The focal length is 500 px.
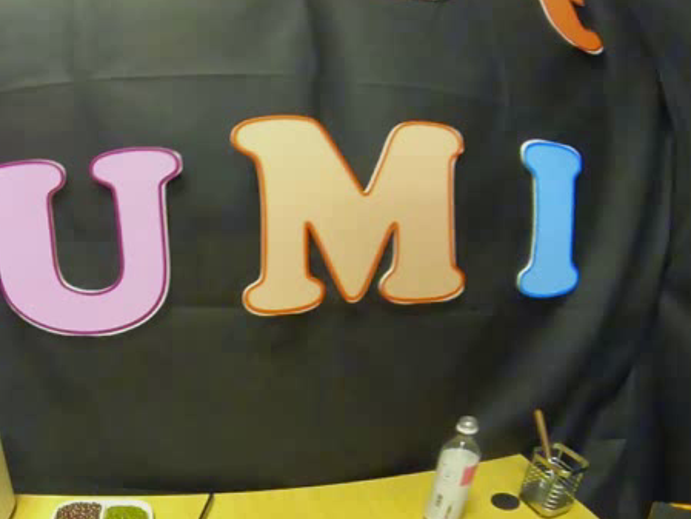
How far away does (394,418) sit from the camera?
0.752 meters

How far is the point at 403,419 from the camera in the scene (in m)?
0.759

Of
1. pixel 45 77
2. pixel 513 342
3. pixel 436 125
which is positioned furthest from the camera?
pixel 513 342

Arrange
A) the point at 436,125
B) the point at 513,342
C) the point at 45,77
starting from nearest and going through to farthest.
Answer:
the point at 45,77 < the point at 436,125 < the point at 513,342

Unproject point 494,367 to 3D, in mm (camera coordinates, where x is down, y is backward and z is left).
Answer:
(186, -811, -269)

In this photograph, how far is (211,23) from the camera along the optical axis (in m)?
0.619

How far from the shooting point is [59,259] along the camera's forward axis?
1.897ft

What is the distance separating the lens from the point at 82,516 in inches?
20.50

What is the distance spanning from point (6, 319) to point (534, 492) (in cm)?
88.1

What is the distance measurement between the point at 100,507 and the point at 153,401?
20.1 cm

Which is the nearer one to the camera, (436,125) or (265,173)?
(265,173)

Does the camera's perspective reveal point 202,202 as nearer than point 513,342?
Yes

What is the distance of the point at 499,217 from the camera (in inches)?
30.56

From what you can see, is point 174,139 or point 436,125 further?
point 436,125

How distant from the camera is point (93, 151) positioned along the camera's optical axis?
0.582m

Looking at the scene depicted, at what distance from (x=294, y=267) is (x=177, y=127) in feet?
0.857

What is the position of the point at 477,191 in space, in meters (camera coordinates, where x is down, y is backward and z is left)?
(-0.124, -0.758, -0.217)

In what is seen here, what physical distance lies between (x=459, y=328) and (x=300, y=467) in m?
0.350

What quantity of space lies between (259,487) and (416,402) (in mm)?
293

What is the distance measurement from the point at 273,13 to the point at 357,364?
0.591 meters

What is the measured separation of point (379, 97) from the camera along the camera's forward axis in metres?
0.695

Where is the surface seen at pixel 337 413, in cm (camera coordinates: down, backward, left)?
(25.7, -71.7, 0.2)

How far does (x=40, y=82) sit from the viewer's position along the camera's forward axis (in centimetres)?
55.5
